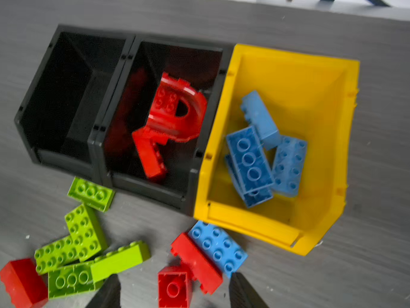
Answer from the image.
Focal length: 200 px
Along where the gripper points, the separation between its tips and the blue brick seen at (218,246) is 106 mm.
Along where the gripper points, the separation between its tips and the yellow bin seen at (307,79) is 174 mm.
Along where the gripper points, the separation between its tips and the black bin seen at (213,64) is 209 mm.
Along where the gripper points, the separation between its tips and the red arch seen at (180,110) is 225 mm.
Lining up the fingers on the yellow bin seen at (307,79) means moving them 145 mm right and 69 mm up.
